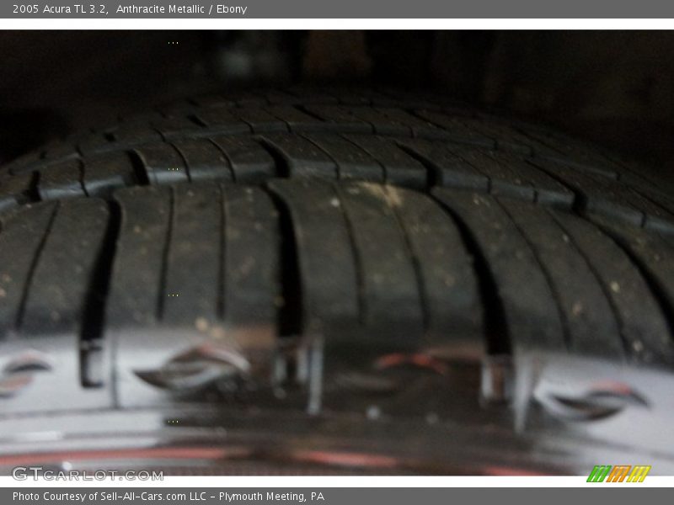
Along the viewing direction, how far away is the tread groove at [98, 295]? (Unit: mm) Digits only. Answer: 262
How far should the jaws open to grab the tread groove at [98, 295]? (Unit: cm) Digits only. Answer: 0.5
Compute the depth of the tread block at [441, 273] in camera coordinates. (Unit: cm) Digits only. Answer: 26.4
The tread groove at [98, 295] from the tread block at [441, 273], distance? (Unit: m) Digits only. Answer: 0.082
